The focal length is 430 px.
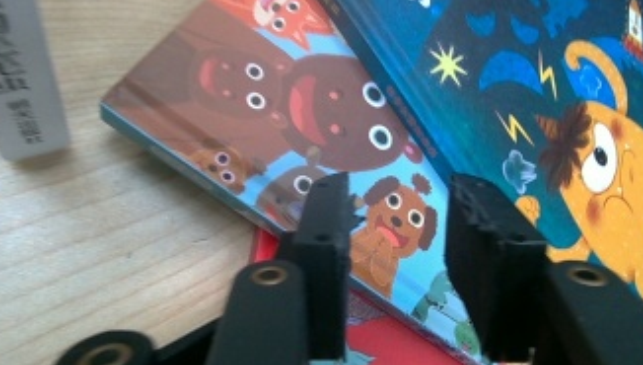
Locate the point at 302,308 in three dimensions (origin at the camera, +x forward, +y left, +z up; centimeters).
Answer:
(6.5, 0.3, -1.9)

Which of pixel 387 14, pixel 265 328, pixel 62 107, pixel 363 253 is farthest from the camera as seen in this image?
pixel 387 14

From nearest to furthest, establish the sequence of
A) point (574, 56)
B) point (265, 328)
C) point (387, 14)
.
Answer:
1. point (265, 328)
2. point (387, 14)
3. point (574, 56)

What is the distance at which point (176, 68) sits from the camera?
0.127 metres

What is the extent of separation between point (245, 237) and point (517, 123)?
110 millimetres

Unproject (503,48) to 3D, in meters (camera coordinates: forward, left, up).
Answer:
(0.170, -0.074, 0.054)

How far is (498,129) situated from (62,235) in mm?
146

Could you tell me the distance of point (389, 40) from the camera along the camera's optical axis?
149mm

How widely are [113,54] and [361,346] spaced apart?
12.2 cm

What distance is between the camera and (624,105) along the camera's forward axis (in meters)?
0.192

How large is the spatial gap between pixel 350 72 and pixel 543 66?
8.9 centimetres

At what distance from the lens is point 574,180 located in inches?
6.48

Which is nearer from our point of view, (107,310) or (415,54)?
(107,310)

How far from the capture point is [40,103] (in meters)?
0.101

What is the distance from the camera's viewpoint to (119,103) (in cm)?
11.9

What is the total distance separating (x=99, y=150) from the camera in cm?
13.4

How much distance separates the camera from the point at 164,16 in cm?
15.4

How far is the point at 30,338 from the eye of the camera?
115 mm

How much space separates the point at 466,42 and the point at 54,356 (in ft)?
0.548

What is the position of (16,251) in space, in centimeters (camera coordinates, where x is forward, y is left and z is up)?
(12.0, 8.1, -1.9)

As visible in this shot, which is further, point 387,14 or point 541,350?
point 387,14

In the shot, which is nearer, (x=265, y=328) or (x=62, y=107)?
(x=265, y=328)

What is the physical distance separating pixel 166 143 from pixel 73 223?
0.119 feet
